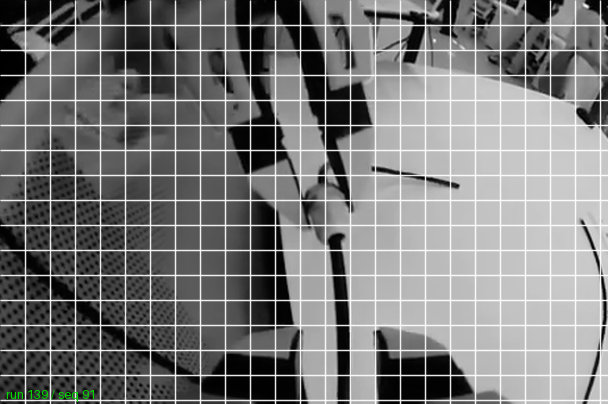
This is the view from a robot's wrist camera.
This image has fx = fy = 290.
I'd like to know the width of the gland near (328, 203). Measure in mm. 20 mm or so.
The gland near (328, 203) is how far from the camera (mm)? That's 145 mm.
